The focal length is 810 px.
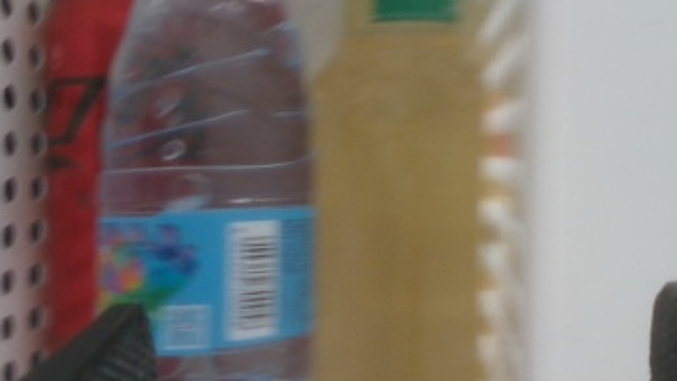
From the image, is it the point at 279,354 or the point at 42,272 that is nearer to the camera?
the point at 279,354

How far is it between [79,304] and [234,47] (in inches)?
4.42

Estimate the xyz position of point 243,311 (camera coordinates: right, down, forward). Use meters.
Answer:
(-0.027, 0.034, 0.233)

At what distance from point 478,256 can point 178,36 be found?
0.11 meters

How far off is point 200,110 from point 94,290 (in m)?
0.09

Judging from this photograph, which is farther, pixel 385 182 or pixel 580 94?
pixel 580 94

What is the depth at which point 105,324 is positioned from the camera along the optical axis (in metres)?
0.11

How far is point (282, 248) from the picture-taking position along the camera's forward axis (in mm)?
240

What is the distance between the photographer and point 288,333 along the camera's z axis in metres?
0.24

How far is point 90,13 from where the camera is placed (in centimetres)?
29.2

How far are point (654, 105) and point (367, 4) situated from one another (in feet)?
0.42

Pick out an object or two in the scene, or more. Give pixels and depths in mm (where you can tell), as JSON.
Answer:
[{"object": "soda can", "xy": [81, 166], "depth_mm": 291}, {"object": "water bottle", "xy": [207, 166]}, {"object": "tea bottle", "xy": [394, 203], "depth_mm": 248}]

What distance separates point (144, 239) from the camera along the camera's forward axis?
234 millimetres

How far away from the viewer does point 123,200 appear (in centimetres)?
24.0

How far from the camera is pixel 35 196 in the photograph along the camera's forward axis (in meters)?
0.30

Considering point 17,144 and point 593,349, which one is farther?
point 593,349

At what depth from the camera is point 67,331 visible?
11.52 inches

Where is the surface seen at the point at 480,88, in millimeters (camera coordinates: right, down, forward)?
(46, -33, 260)
